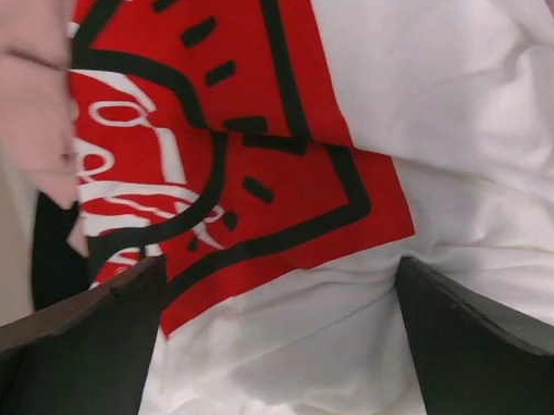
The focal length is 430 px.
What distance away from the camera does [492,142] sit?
129 millimetres

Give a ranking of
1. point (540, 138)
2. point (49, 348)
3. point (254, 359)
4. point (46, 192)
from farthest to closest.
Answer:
point (46, 192), point (254, 359), point (540, 138), point (49, 348)

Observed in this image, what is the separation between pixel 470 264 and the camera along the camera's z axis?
0.440ft

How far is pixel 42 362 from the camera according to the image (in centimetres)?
7.4

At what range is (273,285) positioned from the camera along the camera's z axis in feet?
0.499

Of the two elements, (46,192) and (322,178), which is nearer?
(322,178)

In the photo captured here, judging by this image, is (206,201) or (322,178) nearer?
(322,178)

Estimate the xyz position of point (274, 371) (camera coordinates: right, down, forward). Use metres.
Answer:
(-0.001, 0.059, 0.151)

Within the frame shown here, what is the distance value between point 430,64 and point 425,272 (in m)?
0.065

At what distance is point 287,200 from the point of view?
14.8 centimetres

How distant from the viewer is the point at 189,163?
164 mm

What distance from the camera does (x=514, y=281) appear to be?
0.134m

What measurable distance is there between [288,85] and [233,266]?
0.069 metres

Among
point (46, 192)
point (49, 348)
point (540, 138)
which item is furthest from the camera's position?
point (46, 192)

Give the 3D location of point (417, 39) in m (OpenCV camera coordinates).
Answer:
(0.045, -0.054, 0.135)

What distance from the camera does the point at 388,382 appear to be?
143 millimetres

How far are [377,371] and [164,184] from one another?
105 mm

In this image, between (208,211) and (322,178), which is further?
(208,211)

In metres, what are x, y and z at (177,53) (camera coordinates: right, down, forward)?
(-0.036, -0.056, 0.156)

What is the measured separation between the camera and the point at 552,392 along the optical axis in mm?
62

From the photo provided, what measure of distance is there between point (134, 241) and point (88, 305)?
8.1cm

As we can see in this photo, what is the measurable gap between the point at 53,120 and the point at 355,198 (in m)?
0.129
